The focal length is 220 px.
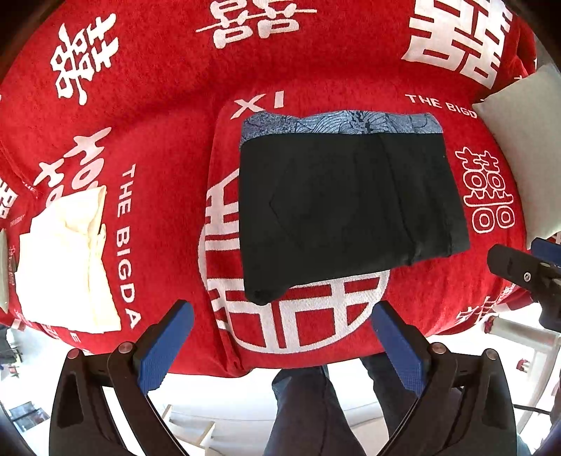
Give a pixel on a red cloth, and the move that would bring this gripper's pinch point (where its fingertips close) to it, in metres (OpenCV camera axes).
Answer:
(157, 88), offset (-0.235, -0.321, 0.160)

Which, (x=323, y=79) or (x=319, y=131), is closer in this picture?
(x=319, y=131)

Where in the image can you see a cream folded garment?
[67, 266]

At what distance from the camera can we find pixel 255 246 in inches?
8.54

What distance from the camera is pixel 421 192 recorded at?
0.681 feet

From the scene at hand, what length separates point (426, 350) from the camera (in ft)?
0.198

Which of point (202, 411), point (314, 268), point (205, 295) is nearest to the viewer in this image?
point (314, 268)

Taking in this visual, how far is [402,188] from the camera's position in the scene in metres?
0.213

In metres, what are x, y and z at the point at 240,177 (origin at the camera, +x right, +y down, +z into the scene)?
(-0.045, -0.067, 0.233)

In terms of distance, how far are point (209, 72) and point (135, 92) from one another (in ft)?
0.518

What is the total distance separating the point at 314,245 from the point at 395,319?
13.6 cm

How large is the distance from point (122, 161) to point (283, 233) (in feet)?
1.280

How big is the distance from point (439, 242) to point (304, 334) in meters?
0.211

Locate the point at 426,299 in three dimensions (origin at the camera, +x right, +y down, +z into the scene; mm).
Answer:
(217, 91, 258)

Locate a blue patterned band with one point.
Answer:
(336, 122)

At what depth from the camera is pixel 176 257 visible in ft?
1.003

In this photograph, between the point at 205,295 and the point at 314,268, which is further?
the point at 205,295

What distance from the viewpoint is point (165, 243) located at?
309 millimetres

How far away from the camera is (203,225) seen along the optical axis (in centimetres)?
31.5

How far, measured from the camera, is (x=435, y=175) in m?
0.205
